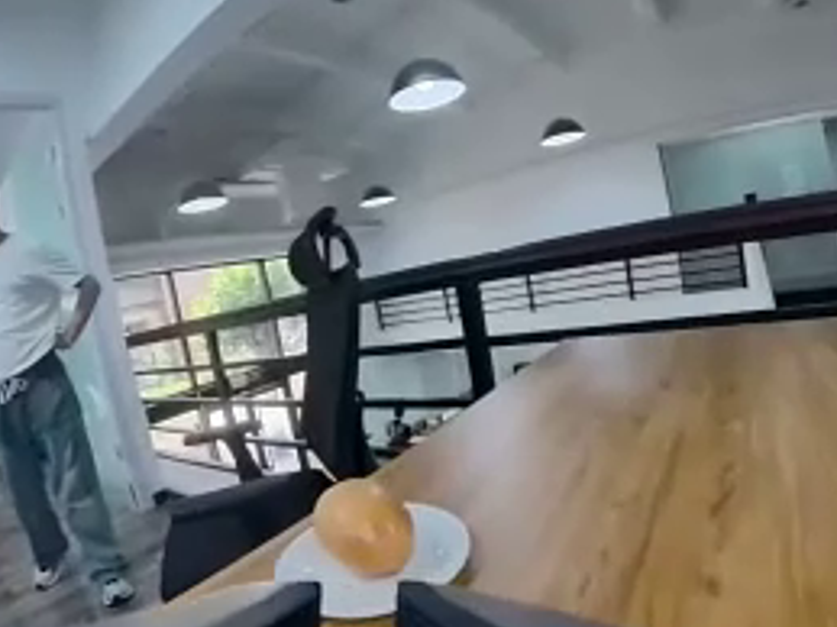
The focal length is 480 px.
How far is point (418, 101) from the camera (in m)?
3.062
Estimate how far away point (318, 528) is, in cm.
36.5
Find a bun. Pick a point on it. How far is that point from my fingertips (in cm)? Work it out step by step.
Where the fingertips would meet: at (327, 569), depth ≈ 10.7 cm
Bun: at (360, 528), depth ≈ 33.9 cm
Ahead = object depth - fingertip depth = 33.9 - 10.7 = 23.2 cm
Right of the fingertips ≈ 0.9 cm
Down from the fingertips ≈ 8.3 cm
Straight-line distance = √(ahead² + right² + down²) = √(23.2² + 0.9² + 8.3²) = 24.7 cm
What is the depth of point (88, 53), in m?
2.464
